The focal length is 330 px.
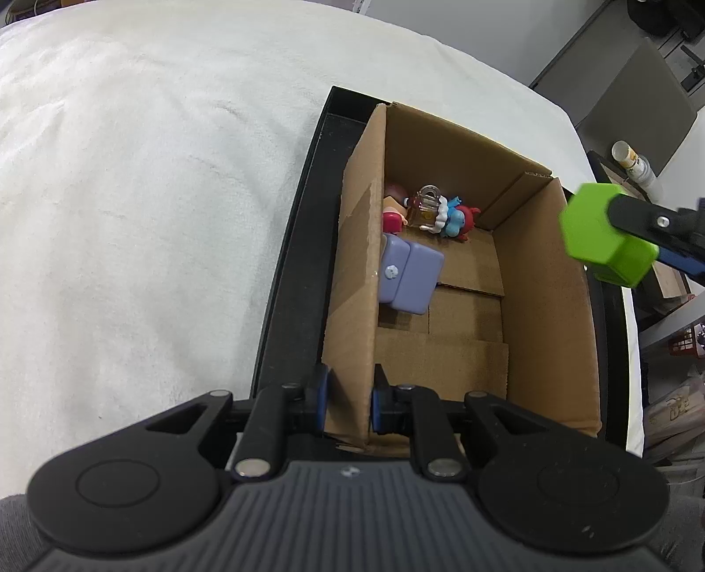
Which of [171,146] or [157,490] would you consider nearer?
[157,490]

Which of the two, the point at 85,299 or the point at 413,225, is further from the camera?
the point at 413,225

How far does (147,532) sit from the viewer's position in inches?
1.44

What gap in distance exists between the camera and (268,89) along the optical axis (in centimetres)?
26.9

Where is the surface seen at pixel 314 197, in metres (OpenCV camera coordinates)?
(-0.026, -0.072, 0.234)

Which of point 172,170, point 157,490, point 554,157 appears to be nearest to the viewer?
point 157,490

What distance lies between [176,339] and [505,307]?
0.228 m

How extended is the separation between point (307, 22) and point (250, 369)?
454 mm

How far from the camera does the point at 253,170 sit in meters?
0.228

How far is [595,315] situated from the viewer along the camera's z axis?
0.993 ft

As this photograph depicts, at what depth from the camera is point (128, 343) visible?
0.162 meters

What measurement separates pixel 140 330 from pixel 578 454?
21.0 cm

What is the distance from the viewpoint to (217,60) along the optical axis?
269mm

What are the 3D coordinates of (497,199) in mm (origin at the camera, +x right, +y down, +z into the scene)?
(111, -72, 223)

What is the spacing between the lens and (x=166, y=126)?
221 millimetres

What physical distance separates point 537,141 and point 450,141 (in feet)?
1.055

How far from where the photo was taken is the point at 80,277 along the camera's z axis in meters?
0.163

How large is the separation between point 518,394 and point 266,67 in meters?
0.378

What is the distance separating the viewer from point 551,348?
17.1 centimetres

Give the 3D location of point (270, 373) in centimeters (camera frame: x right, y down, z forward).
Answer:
(-4.6, 4.6, 18.3)

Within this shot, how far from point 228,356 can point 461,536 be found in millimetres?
165

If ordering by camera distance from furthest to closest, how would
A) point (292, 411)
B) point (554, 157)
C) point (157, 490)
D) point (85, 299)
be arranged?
1. point (554, 157)
2. point (85, 299)
3. point (292, 411)
4. point (157, 490)

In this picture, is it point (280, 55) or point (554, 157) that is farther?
point (554, 157)
